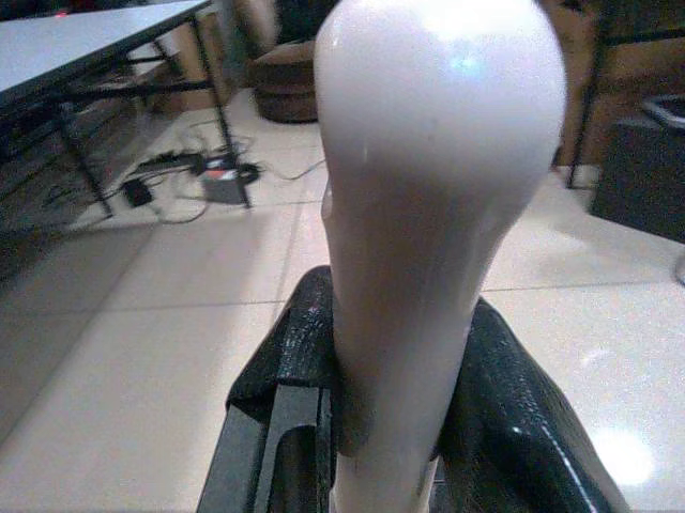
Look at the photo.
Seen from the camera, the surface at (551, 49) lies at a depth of 0.062 meters.
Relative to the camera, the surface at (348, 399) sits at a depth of 0.065 meters.
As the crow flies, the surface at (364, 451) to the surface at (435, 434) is 0.012 meters.
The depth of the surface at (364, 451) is 0.072 meters.
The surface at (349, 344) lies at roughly 0.060 meters from the camera.
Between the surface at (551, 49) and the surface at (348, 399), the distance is 0.058 meters.
